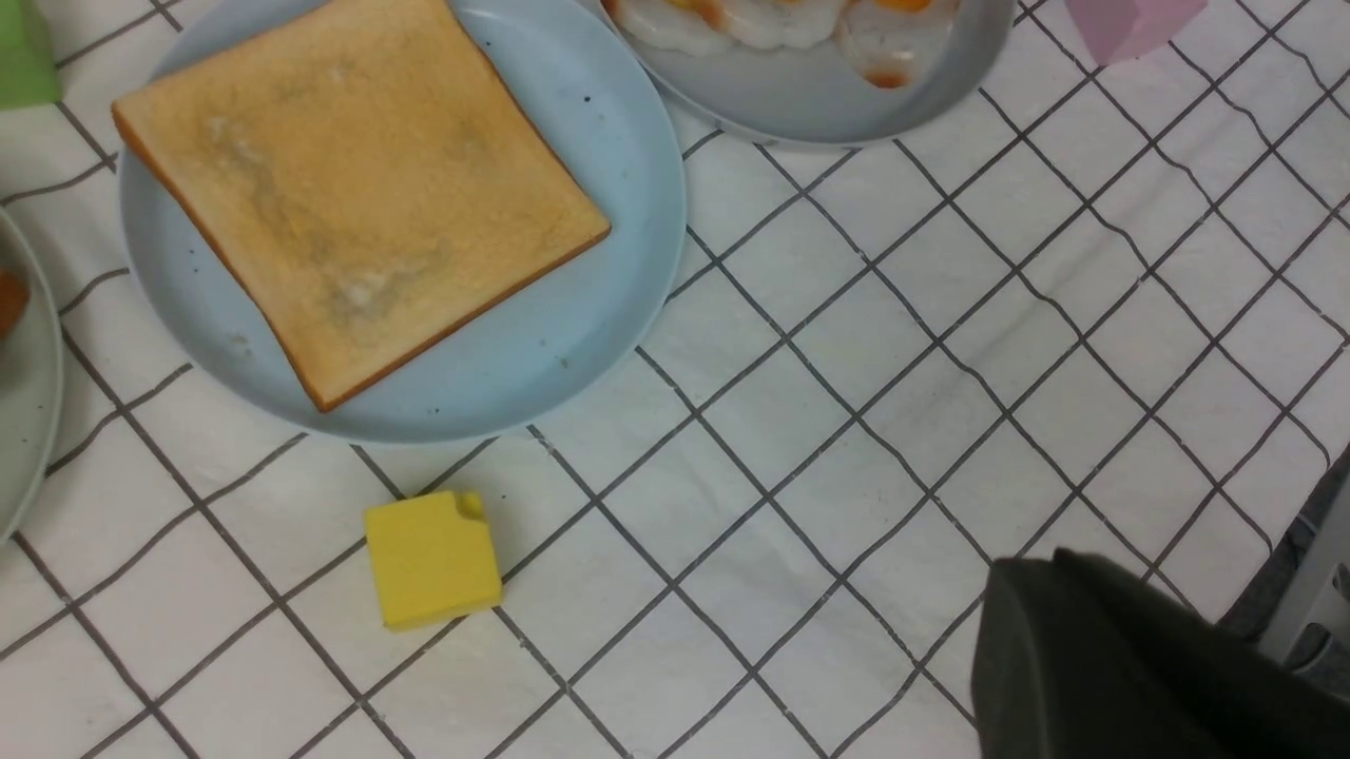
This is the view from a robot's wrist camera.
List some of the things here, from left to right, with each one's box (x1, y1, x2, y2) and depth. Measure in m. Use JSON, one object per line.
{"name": "green block", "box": [0, 0, 62, 110], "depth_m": 0.314}
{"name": "brown food item", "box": [0, 270, 28, 338], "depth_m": 0.298}
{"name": "gray plate", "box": [0, 210, 63, 542], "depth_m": 0.304}
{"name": "toast slice", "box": [113, 0, 611, 411], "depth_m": 0.320}
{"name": "light blue plate", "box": [119, 0, 686, 443], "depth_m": 0.369}
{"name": "yellow block", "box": [365, 492, 502, 631], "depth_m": 0.285}
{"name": "gray plate", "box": [621, 0, 1016, 148], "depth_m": 0.389}
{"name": "fried egg", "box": [835, 0, 959, 89], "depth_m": 0.397}

